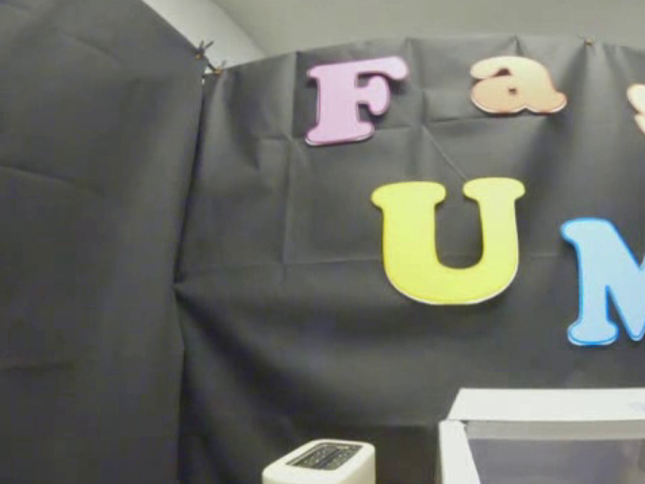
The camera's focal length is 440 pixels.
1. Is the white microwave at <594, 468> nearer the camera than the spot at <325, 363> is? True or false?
True.
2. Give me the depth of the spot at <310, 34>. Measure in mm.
About 2658 mm.
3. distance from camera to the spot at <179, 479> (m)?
About 0.902 m.
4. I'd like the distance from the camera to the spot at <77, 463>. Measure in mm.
About 629 mm.
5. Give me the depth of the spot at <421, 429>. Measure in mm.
About 800 mm.
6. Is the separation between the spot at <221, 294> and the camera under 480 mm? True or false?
False.
